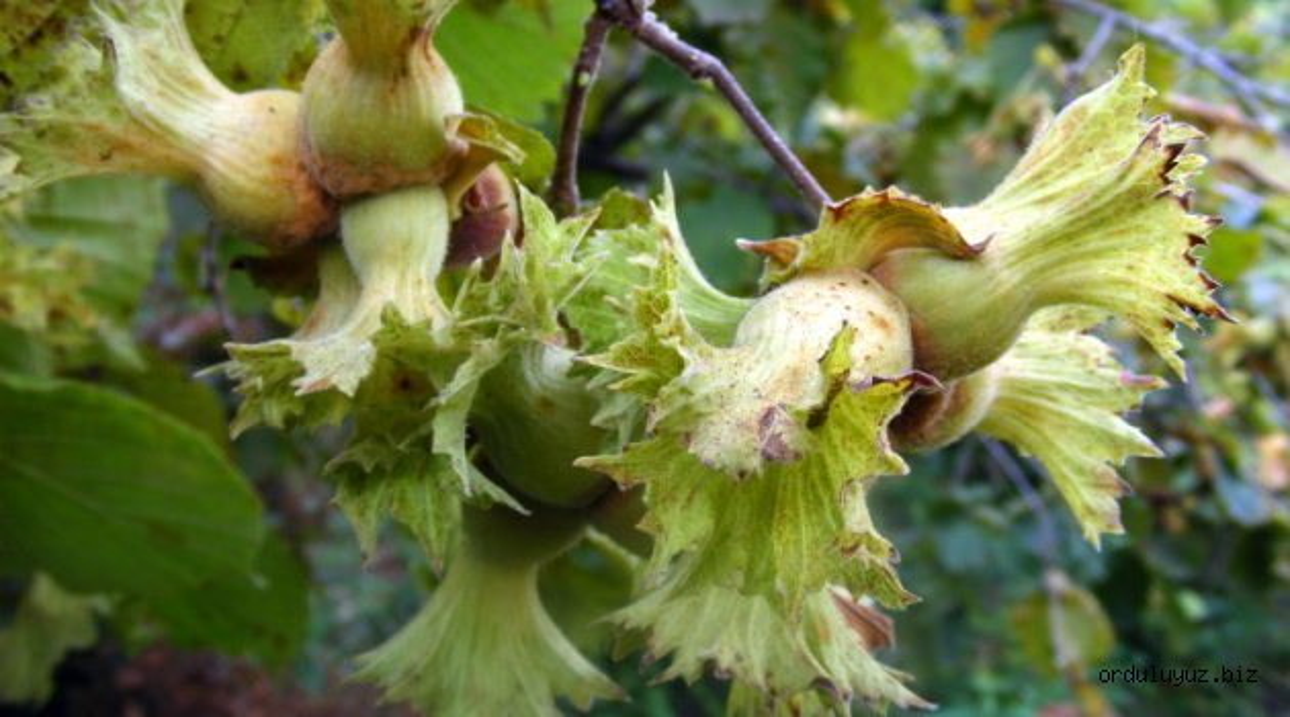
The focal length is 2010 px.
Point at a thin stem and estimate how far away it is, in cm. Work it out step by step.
Pixel: (576, 113)
Edges: (560, 214), (596, 13)
Span in pixels = sqrt((596 - 560)^2 + (214 - 13)^2) = 204 px
Actual span: about 2.4 cm
Distance from the camera = focal length * actual span / span in pixels = 2010 * 2.4 / 204 = 23.6 cm
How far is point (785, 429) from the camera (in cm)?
18.4
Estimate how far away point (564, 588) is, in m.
0.277
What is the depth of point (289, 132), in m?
0.221
